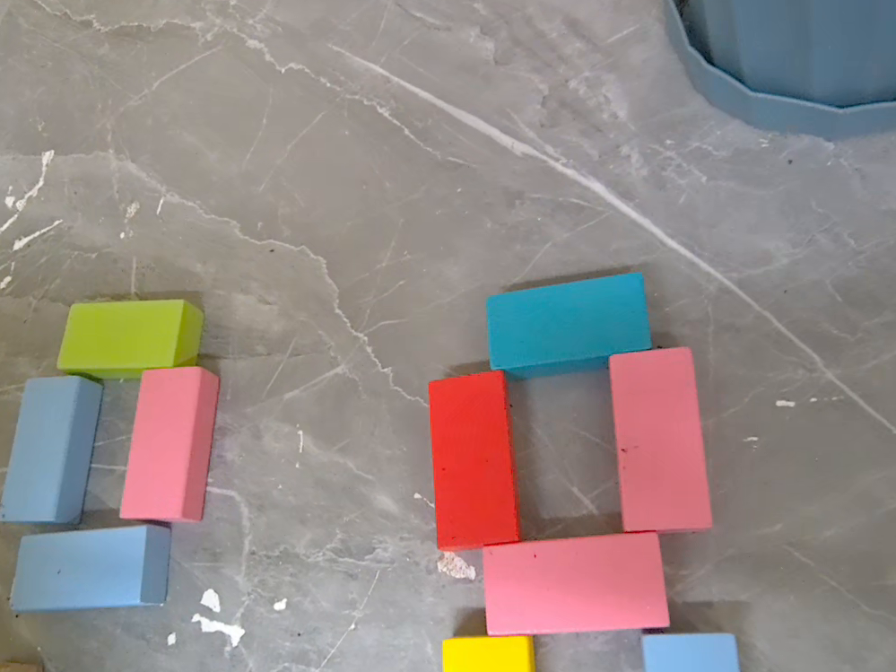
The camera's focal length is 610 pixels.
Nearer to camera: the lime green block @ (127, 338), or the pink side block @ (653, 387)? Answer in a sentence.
For the lime green block @ (127, 338) versus the pink side block @ (653, 387), closer to the camera is the pink side block.
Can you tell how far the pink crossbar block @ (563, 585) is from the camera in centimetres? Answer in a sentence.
The estimated depth of the pink crossbar block @ (563, 585) from the camera is 20.4 cm.
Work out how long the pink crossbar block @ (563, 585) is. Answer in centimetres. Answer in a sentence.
At full length, the pink crossbar block @ (563, 585) measures close to 5.9 cm.
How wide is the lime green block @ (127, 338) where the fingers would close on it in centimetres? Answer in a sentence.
The lime green block @ (127, 338) has a width of 3.3 cm.
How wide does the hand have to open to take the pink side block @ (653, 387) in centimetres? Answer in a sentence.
Side to side, the width of the pink side block @ (653, 387) is about 2.9 cm.
